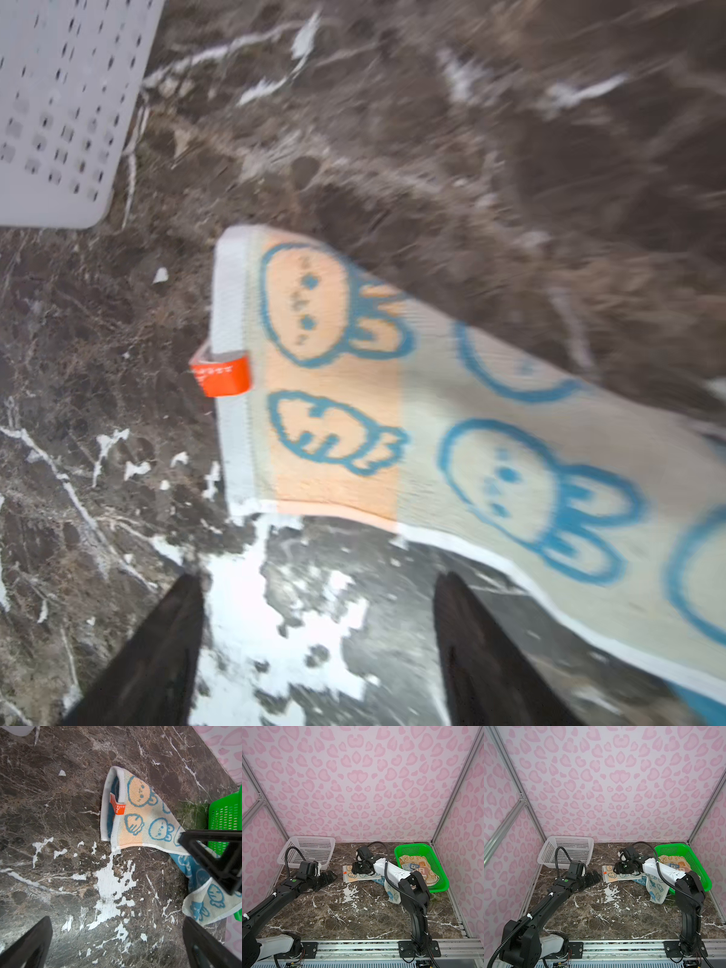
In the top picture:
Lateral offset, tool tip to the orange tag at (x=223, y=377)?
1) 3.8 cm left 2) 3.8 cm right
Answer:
1
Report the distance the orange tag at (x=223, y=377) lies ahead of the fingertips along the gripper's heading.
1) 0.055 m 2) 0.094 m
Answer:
2
